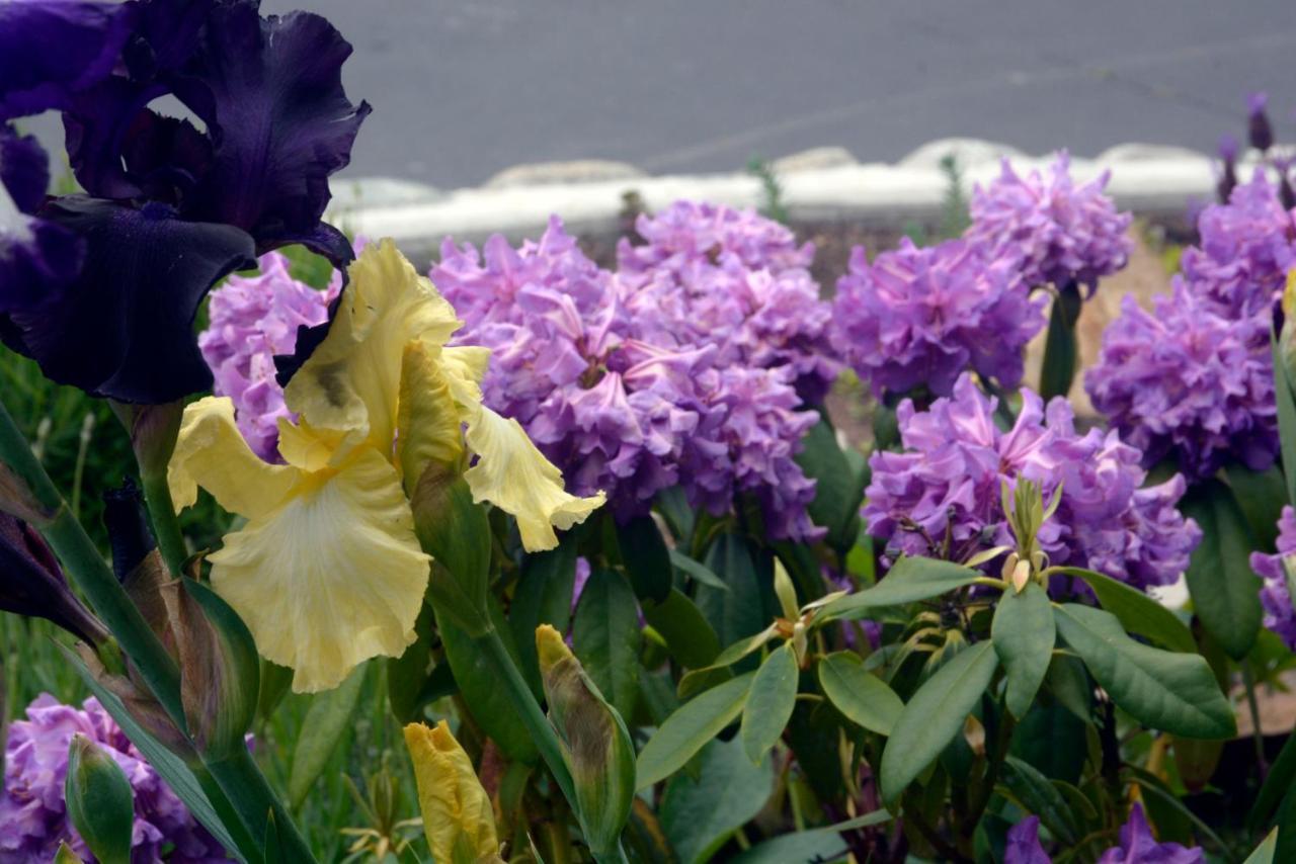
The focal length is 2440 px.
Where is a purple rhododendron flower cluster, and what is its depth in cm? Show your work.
Position in the image: (628, 384)
Opposite edges: (435, 266), (817, 530)
Size in the image = sqrt((817 - 435)**2 + (530 - 266)**2) = 464 px
Real size ~ 19.5 cm
Depth = focal length * real size / size in the image = 2440 * 19.5 / 464 = 102.5 cm
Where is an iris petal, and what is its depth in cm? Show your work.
Position in the image: (329, 572)
Opposite edges: (277, 662), (387, 462)
Size in the image = sqrt((387 - 277)**2 + (662 - 462)**2) = 228 px
Real size ~ 6.6 cm
Depth = focal length * real size / size in the image = 2440 * 6.6 / 228 = 70.6 cm
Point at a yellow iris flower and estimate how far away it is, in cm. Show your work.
Position in the image: (357, 479)
Opposite edges: (260, 650), (452, 308)
Size in the image = sqrt((452 - 260)**2 + (650 - 308)**2) = 392 px
Real size ~ 11.7 cm
Depth = focal length * real size / size in the image = 2440 * 11.7 / 392 = 72.8 cm
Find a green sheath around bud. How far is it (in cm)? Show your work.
Position in the image: (587, 742)
Opposite edges: (551, 627), (616, 847)
Size in the image = sqrt((616 - 551)**2 + (847 - 627)**2) = 229 px
Real size ~ 6.9 cm
Depth = focal length * real size / size in the image = 2440 * 6.9 / 229 = 73.5 cm
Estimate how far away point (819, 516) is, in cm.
115.1
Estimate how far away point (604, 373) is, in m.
1.021
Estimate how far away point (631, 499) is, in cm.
100.9
